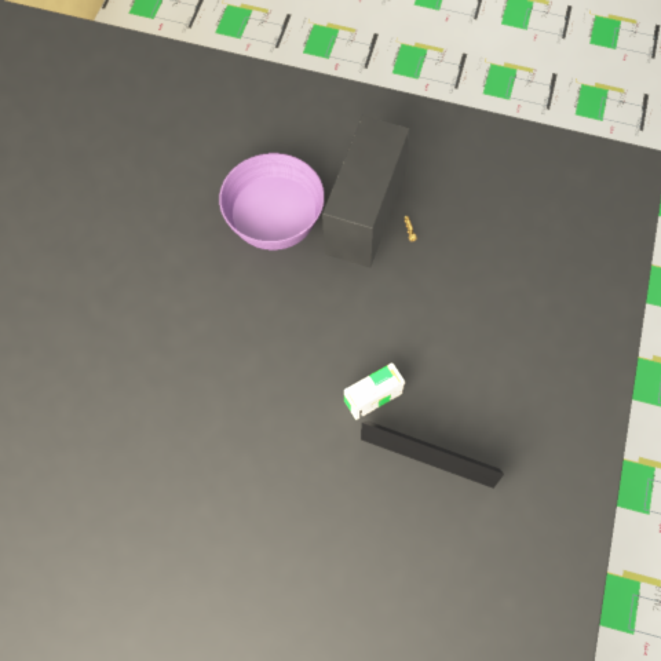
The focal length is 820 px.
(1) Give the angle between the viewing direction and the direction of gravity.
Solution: approximately 23 deg
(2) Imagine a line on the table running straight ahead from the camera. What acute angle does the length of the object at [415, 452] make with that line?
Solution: approximately 65 deg
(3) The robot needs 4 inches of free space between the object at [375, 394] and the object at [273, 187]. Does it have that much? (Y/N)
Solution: Y
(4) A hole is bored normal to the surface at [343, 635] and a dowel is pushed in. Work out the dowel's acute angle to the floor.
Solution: approximately 90 deg
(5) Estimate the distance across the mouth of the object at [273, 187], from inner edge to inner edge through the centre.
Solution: approximately 5 inches
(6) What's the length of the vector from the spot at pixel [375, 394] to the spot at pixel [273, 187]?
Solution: approximately 12 inches
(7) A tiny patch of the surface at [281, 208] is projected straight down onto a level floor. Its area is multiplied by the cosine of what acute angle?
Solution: approximately 0 deg
